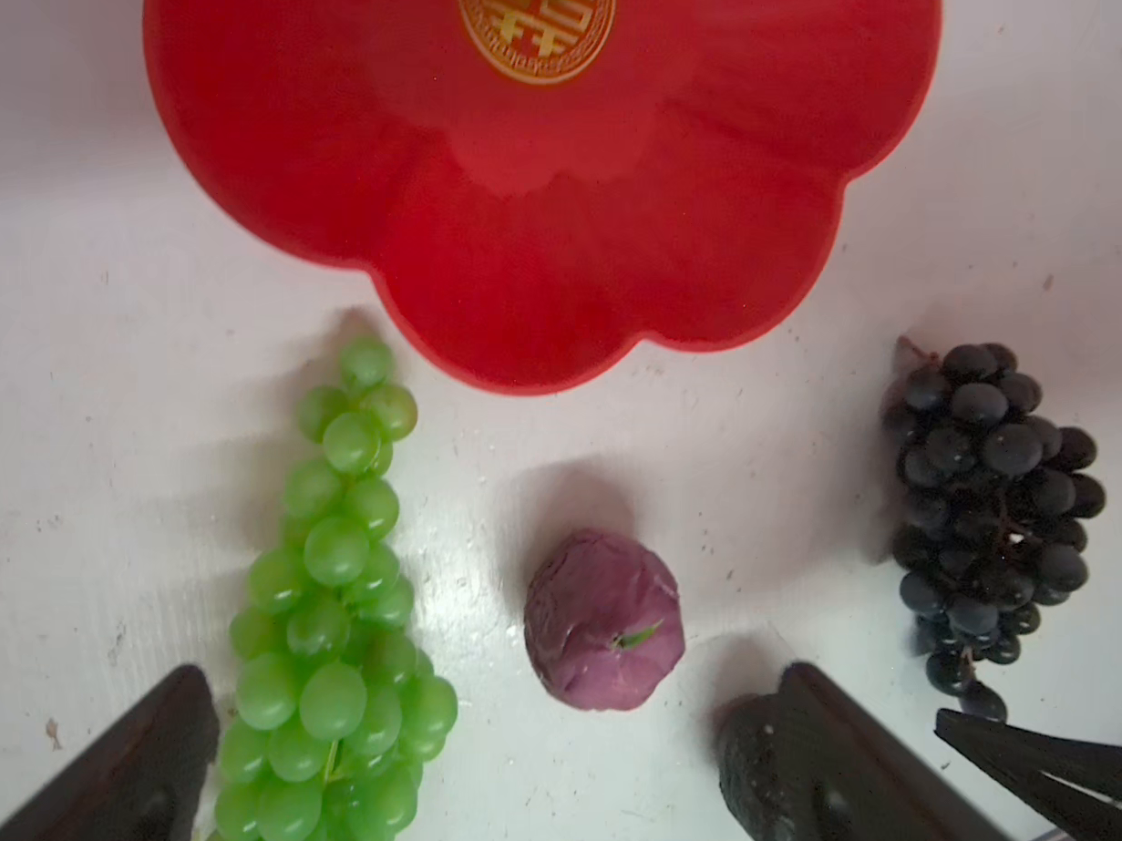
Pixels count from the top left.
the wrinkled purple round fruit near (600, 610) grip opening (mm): 55
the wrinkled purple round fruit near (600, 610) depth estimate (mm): 208
